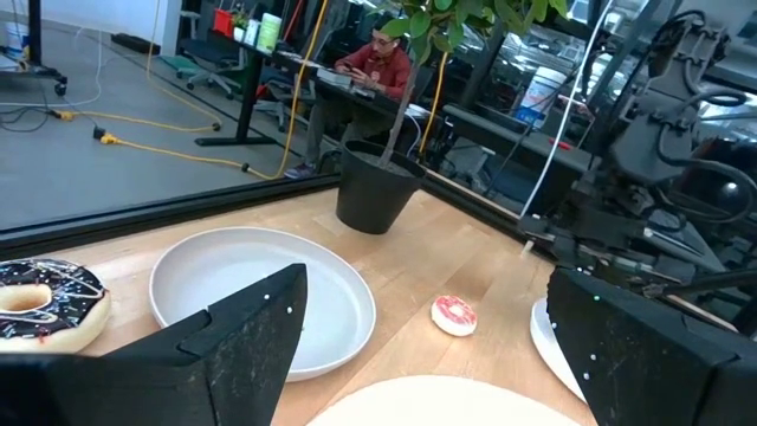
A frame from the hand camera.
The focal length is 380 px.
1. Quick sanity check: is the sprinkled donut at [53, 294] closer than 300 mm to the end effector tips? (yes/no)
Yes.
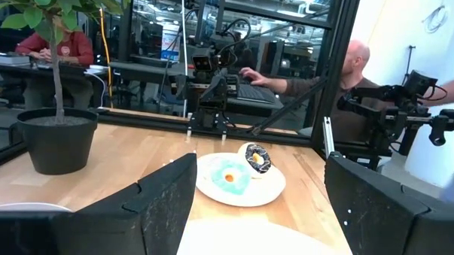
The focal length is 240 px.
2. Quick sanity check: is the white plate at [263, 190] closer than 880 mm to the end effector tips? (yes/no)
Yes.
